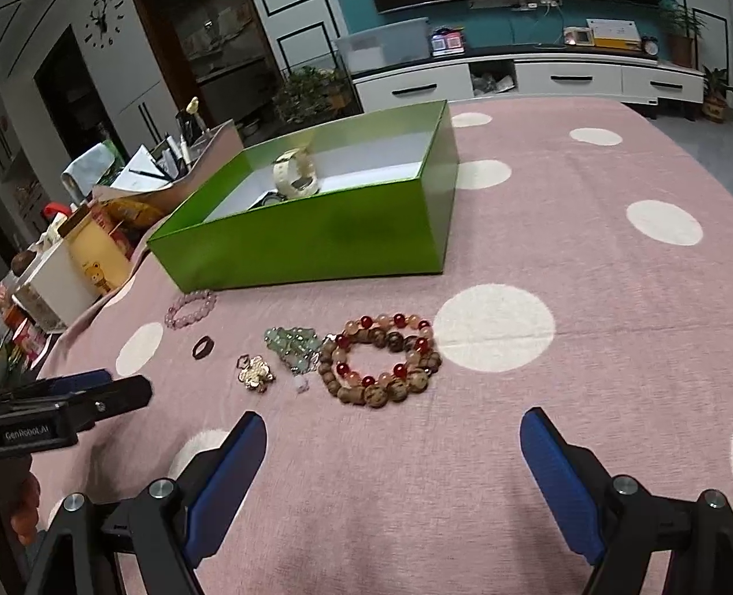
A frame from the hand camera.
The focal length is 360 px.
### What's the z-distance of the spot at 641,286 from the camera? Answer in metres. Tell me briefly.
Maybe 0.179 m.

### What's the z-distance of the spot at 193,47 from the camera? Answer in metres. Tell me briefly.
Maybe 2.982 m.

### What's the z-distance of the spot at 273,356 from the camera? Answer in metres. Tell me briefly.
Maybe 0.241 m.

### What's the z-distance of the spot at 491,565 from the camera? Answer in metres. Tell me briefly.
Maybe 0.109 m.

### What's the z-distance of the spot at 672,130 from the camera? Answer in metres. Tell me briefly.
Maybe 1.199 m.

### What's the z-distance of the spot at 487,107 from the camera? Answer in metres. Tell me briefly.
Maybe 0.497 m.

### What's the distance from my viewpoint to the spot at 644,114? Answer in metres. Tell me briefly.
About 1.330 m from the camera.

